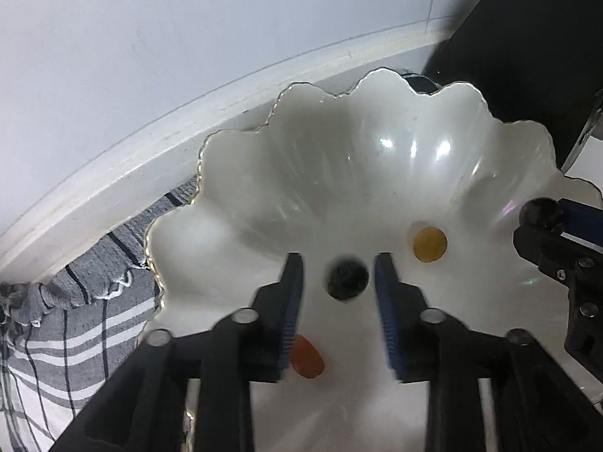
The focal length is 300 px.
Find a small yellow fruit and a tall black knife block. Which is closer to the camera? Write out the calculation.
Small yellow fruit: at (430, 245), depth ≈ 17.9 cm
Tall black knife block: at (558, 43), depth ≈ 13.5 cm
Compare the depths: 13.5 < 17.9
Answer: tall black knife block
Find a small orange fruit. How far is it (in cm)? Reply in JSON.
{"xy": [307, 356], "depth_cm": 14.9}
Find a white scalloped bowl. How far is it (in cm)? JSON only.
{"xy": [375, 80], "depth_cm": 19.1}
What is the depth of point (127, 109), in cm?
16.3
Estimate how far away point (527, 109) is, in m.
0.18
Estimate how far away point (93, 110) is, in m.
0.14
